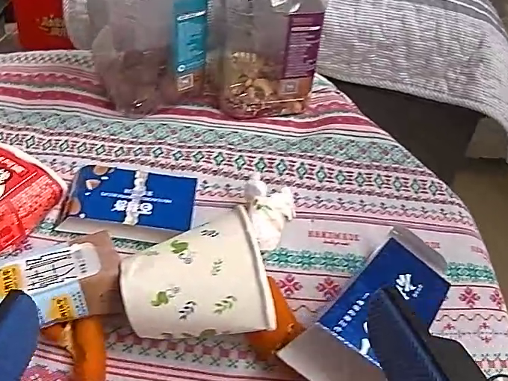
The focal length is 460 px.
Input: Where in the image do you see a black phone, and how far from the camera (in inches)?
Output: no black phone visible
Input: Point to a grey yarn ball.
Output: no grey yarn ball in this image
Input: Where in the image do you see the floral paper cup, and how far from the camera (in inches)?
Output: 198,280, 9.8 in
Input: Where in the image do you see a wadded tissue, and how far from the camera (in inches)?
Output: 273,214, 13.1 in
